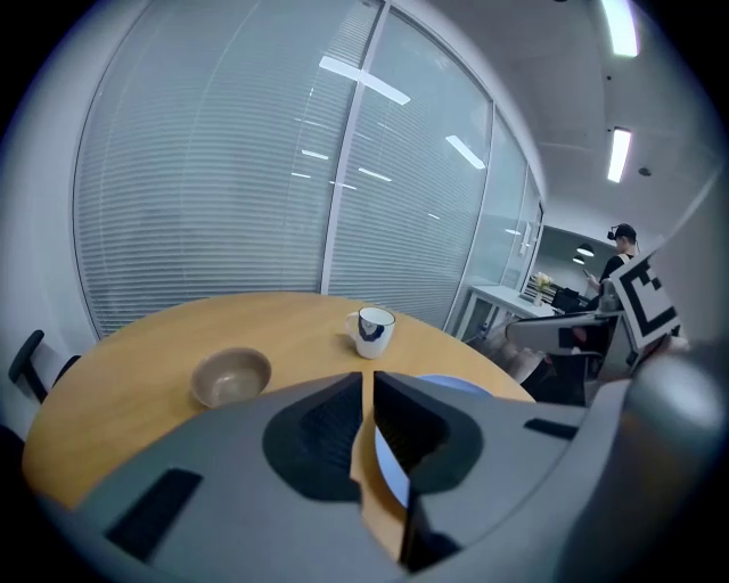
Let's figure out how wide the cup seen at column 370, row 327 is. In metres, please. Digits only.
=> 0.091
